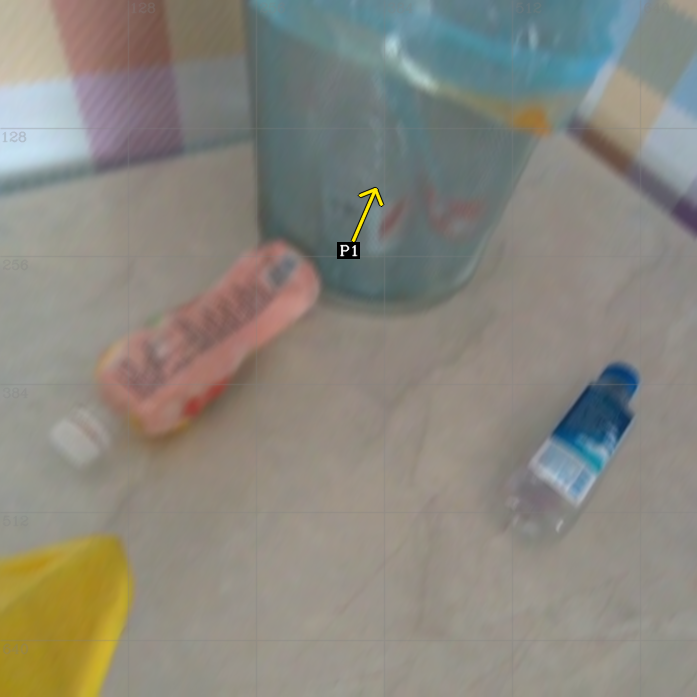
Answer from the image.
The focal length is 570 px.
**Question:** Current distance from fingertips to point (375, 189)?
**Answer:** Roughly 33.1 cm.

